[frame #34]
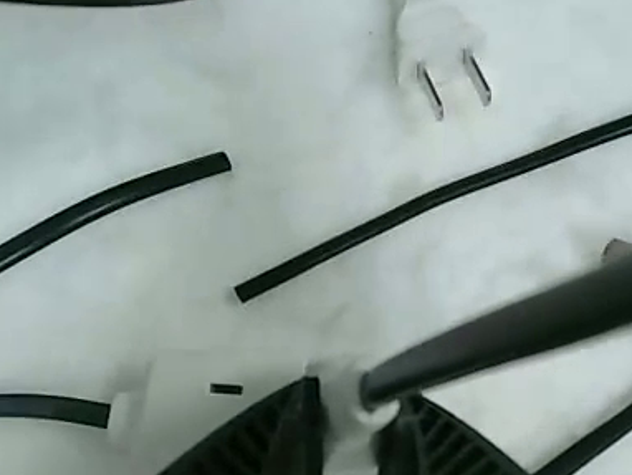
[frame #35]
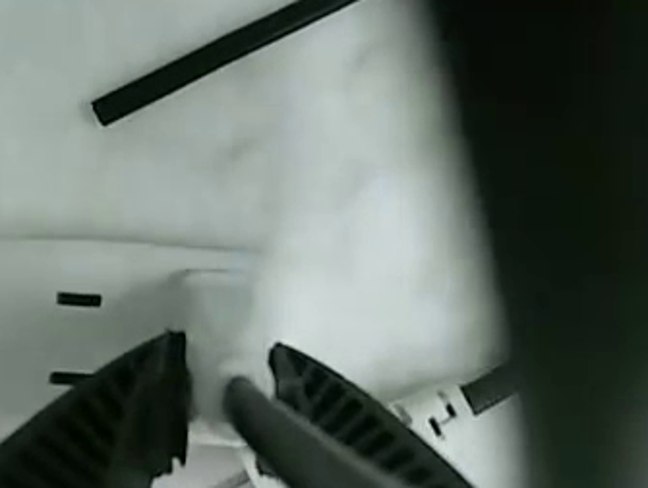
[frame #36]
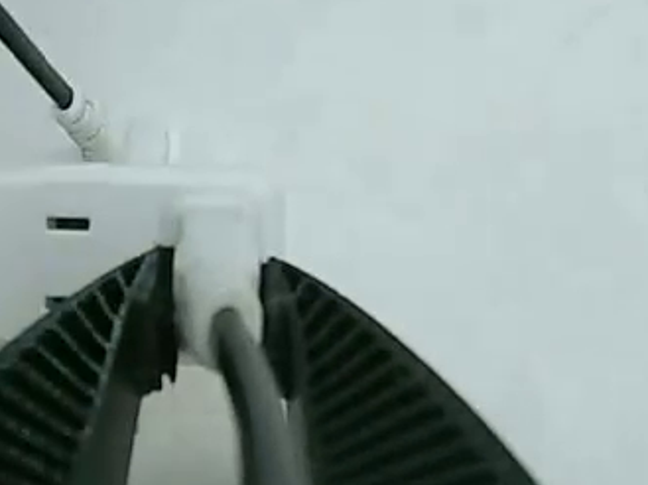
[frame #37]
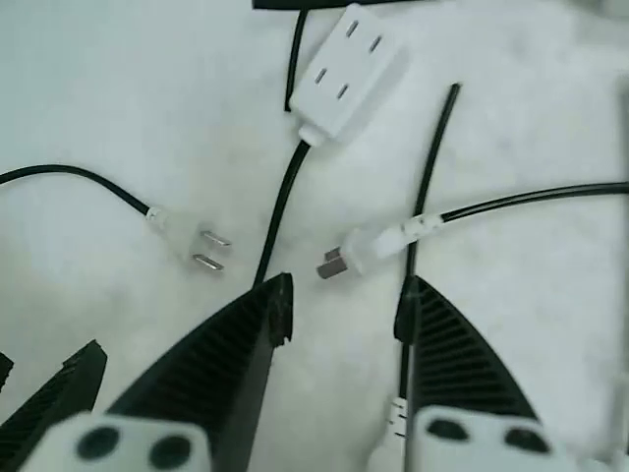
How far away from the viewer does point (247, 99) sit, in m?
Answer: It's roughly 0.22m from the lens.
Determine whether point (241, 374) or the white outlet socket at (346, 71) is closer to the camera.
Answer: Closer: point (241, 374)
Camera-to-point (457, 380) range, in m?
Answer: 0.09m or so.
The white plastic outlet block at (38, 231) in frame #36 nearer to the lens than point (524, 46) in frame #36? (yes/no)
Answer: Yes.
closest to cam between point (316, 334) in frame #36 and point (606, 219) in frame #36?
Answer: Point (316, 334) in frame #36 is closest.
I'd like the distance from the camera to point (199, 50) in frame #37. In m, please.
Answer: I'd estimate 0.24m.
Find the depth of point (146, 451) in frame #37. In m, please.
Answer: Around 0.07m.
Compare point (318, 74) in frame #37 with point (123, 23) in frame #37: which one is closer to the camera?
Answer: That's point (318, 74) in frame #37.
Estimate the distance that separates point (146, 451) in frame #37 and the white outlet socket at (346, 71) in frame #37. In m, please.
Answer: Around 0.15m, point to point.
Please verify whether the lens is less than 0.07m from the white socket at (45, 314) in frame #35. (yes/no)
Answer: No.
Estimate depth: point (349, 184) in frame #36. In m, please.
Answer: I'd say 0.22m.
